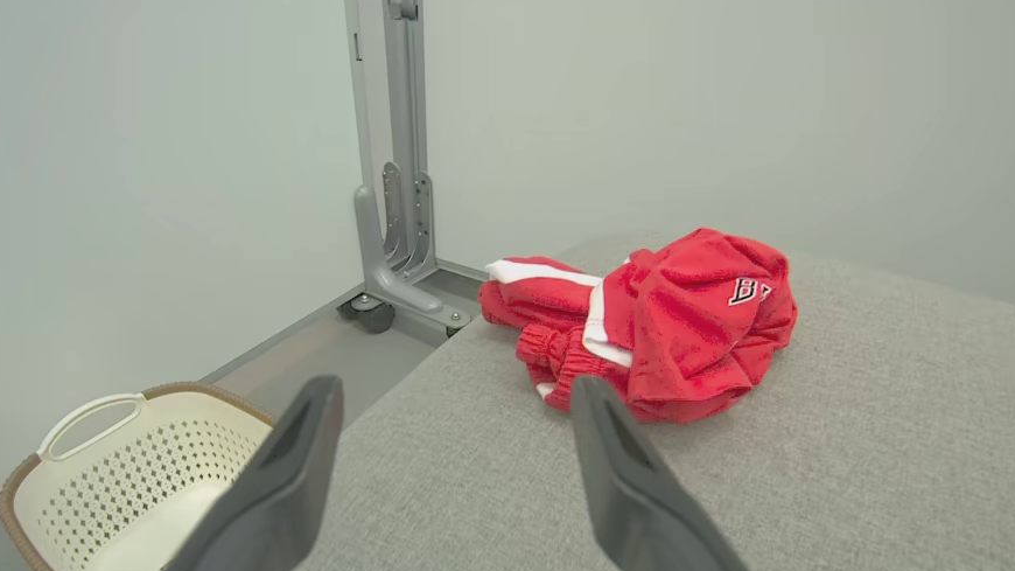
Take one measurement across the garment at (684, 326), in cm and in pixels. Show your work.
Real size ≈ 15.5 cm
Edge pixels: (517, 352), (796, 309)
Apparent size = √((796 - 517)² + (352 - 309)²) = 282 px
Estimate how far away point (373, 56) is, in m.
0.84
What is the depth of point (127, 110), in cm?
59.3
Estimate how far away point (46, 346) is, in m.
0.60
